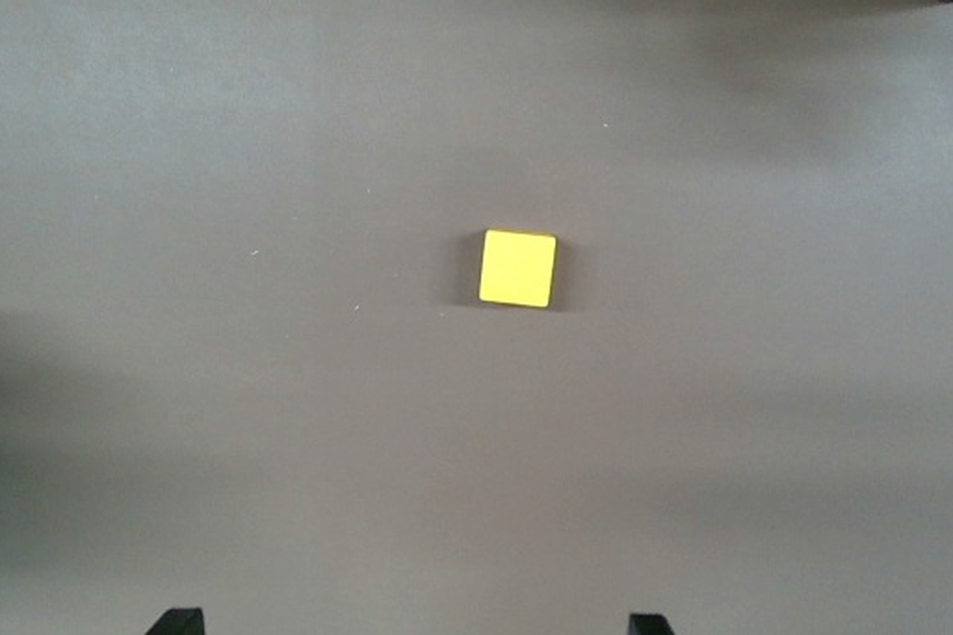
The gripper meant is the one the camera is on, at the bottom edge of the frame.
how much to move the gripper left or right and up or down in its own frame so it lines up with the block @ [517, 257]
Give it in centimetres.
right 4.7, up 9.9

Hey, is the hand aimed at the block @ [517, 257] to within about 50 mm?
no

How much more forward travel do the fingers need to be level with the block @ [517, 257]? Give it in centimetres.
36.4

